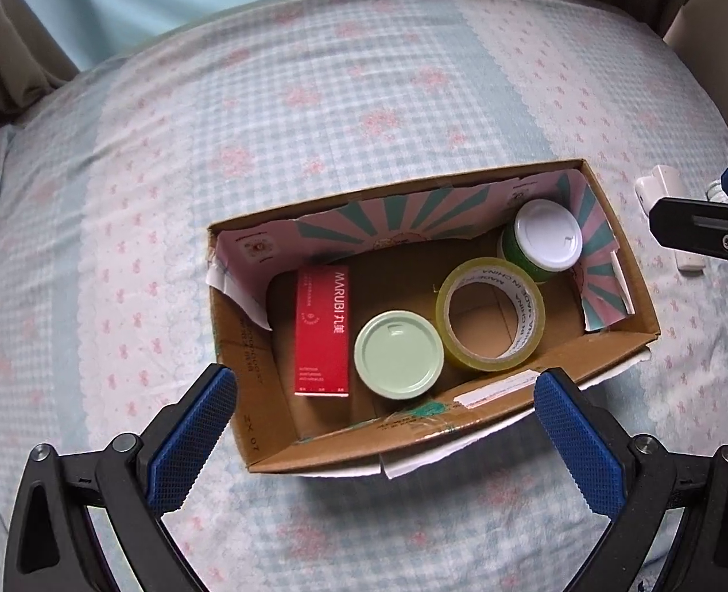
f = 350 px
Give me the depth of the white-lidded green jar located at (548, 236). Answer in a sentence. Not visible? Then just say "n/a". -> I'd say 11.0 inches.
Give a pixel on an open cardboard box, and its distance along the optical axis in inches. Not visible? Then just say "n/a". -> (508, 411), 8.0 inches
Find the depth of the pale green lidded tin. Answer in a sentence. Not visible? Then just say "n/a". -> I'd say 10.7 inches.
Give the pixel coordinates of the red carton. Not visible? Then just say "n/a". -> (322, 332)
